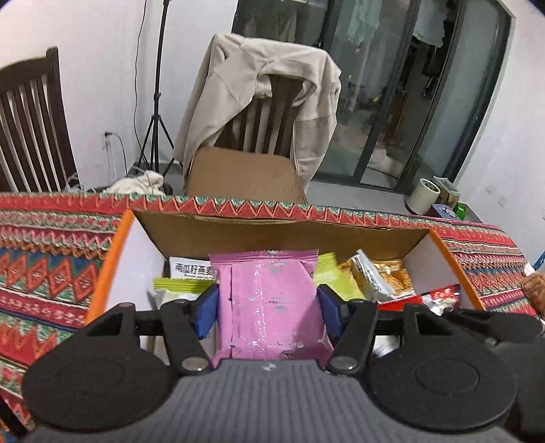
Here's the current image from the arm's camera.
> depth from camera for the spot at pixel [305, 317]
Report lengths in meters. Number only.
0.125
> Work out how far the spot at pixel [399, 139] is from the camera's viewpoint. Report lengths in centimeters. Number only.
213.1
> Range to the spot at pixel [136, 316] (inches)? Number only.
3.3
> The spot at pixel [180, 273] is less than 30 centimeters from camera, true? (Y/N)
Y
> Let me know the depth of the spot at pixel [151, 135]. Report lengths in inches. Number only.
53.8
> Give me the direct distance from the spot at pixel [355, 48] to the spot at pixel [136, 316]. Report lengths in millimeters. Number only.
1909
